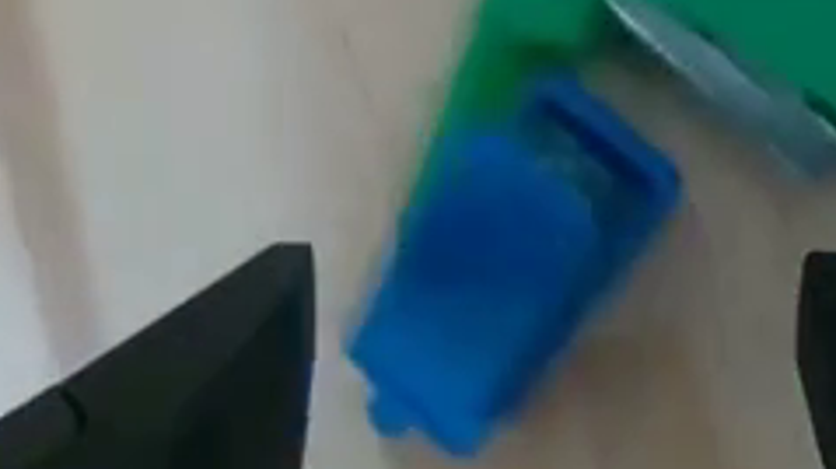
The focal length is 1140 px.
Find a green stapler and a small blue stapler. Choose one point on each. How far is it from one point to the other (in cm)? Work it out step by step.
Green stapler: pixel (736, 40), depth ~ 10.4 cm
Small blue stapler: pixel (515, 253), depth ~ 10.3 cm
Difference across the image ~ 2.8 cm
Depth difference = 10.4 - 10.3 = 0.1 cm
Straight-line distance = sqrt(difference across the image**2 + depth difference**2) = sqrt(2.8**2 + 0.1**2) = 2.8 cm
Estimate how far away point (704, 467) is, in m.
0.12
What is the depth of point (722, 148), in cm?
12.0
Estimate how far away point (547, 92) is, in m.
0.11
